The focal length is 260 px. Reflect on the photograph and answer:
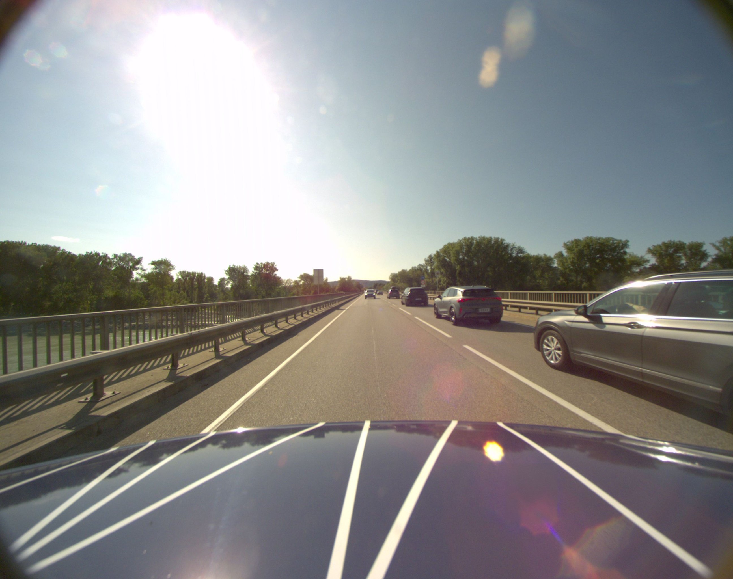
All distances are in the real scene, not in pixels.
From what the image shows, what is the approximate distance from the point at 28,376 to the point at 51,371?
0.77ft

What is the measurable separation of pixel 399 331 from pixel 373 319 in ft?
14.2

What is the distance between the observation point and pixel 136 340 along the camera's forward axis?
5.21m

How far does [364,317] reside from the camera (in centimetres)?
1561

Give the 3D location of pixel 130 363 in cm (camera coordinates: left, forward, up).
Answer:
(323, 350, -97)

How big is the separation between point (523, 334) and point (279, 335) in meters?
8.32

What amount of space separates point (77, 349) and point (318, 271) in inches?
841

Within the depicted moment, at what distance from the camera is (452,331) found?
9779 millimetres

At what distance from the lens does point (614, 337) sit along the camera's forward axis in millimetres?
3356

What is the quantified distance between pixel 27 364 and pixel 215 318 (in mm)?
4426

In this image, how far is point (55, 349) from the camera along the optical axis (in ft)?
12.8

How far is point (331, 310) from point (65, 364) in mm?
16763

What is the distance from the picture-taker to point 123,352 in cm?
497

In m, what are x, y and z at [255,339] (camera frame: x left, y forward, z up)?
(3.60, 8.25, -1.50)

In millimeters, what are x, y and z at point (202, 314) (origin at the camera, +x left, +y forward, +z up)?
(4724, 7364, -627)

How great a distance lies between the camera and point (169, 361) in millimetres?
4233

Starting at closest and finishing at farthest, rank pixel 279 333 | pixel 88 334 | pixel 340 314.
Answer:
pixel 88 334 → pixel 279 333 → pixel 340 314

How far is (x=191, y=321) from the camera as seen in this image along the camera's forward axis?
22.7ft

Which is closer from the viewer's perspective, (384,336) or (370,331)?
(384,336)

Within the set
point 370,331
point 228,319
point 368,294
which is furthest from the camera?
point 368,294

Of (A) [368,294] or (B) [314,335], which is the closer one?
(B) [314,335]

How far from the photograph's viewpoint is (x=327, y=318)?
51.5 feet
